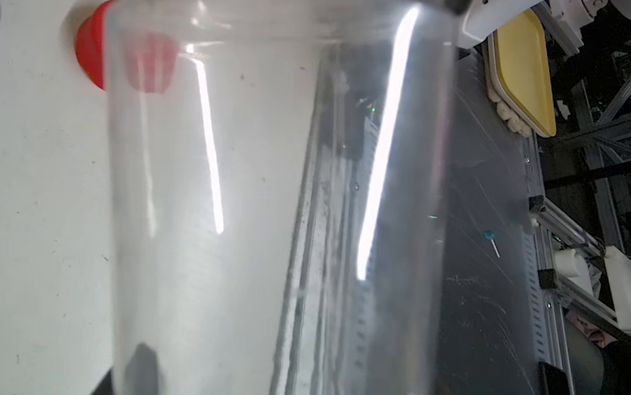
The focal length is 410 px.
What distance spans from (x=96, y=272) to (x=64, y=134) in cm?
9.5

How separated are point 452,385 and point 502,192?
13.09 inches

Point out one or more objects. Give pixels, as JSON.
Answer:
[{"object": "clear jar", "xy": [284, 162]}]

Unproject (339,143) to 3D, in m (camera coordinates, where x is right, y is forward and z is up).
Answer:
(0.003, 0.063, 0.008)

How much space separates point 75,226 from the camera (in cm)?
27.7

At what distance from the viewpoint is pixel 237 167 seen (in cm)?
6.0

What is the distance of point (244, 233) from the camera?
0.06m

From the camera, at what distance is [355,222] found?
0.215ft

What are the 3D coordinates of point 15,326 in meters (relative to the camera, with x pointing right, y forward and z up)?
(-0.183, 0.245, -0.073)

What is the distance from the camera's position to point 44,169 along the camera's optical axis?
0.27 meters

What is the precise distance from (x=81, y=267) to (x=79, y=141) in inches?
3.32

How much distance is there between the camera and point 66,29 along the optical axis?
290 mm

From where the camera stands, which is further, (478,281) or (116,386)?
(478,281)

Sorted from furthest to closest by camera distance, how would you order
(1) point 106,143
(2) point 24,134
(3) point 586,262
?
1. (3) point 586,262
2. (1) point 106,143
3. (2) point 24,134

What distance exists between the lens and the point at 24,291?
0.25 metres

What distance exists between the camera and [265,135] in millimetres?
60

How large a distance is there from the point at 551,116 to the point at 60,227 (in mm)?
912

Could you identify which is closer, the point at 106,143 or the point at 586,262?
the point at 106,143
